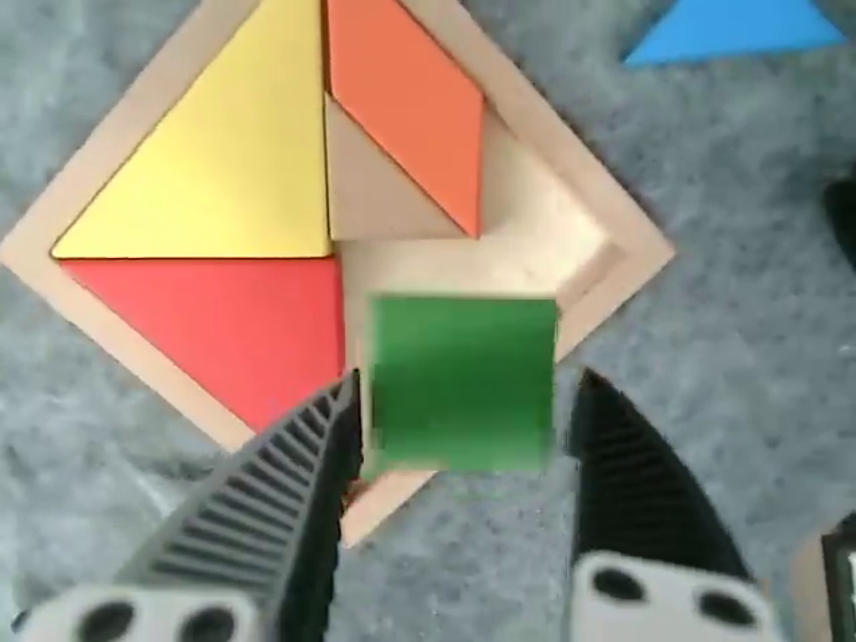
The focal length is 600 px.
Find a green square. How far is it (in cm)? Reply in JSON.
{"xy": [462, 367], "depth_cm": 11.7}
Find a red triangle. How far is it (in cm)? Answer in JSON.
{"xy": [250, 327], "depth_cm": 15.4}
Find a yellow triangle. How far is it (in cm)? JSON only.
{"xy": [224, 181], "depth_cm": 14.4}
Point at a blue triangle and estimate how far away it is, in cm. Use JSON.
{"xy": [700, 30], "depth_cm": 13.7}
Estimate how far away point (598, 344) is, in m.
0.166
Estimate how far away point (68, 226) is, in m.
0.148
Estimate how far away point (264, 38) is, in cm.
13.6
